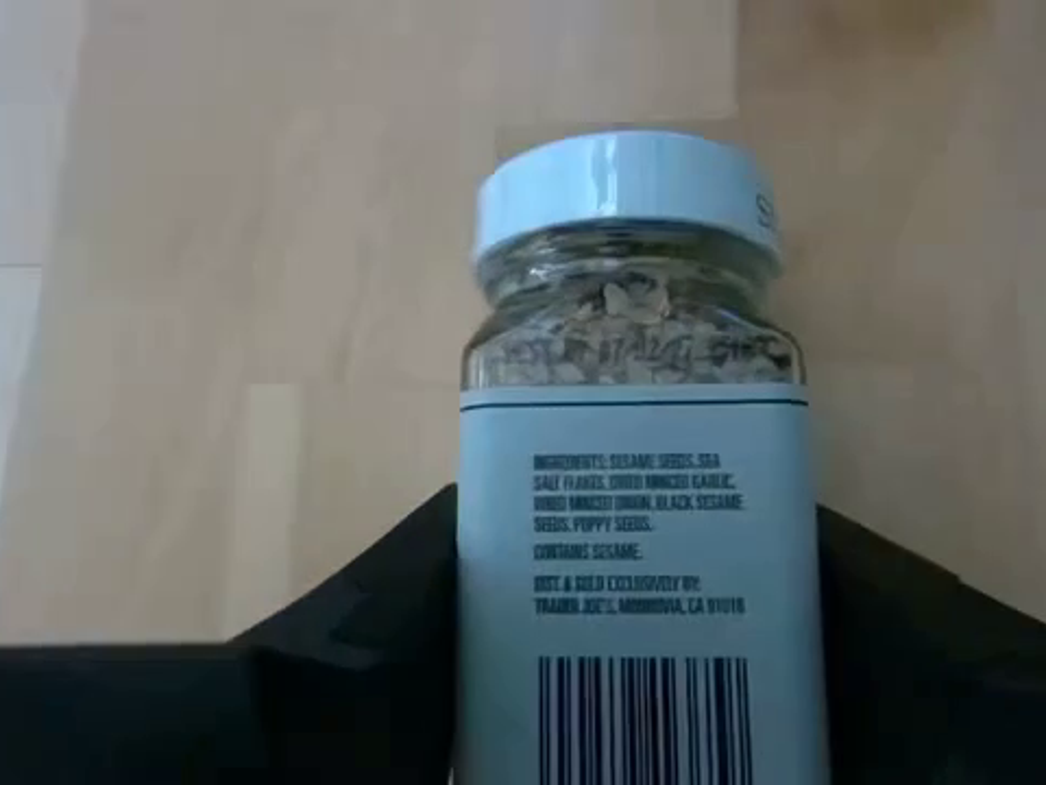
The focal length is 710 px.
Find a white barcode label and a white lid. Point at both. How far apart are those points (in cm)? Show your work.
White barcode label: at (643, 716), depth ≈ 7.5 cm
White lid: at (663, 175), depth ≈ 8.5 cm
Offset across the image ≈ 6.1 cm
Depth offset = 8.5 - 7.5 = 1.0 cm
Distance = √(offset across the image² + depth offset²) = √(6.1² + 1.0²) = 6.2 cm
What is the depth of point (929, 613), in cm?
6.6
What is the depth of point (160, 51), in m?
0.153
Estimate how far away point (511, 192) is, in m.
0.091
